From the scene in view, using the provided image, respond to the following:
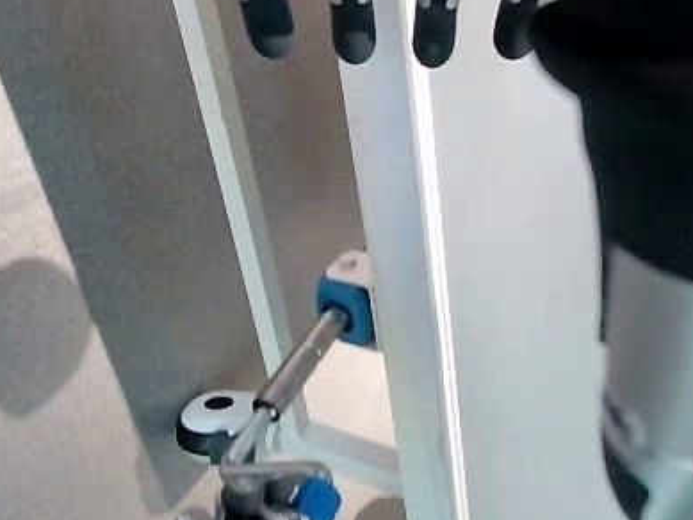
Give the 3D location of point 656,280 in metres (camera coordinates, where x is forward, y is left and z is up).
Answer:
(0.058, -0.034, -0.002)

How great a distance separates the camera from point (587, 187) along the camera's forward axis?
16.0cm

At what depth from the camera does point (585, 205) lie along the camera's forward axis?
0.163 metres

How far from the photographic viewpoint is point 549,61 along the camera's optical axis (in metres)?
0.058

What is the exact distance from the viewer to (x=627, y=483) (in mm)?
80

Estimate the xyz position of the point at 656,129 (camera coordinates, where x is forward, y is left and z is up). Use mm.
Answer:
(47, -28, 12)

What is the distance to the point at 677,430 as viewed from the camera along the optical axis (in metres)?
0.067

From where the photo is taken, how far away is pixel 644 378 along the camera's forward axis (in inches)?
2.66

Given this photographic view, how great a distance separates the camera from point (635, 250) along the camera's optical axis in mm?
57

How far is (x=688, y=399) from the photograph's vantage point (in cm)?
6.4

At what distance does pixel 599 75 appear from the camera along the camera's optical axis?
0.050m
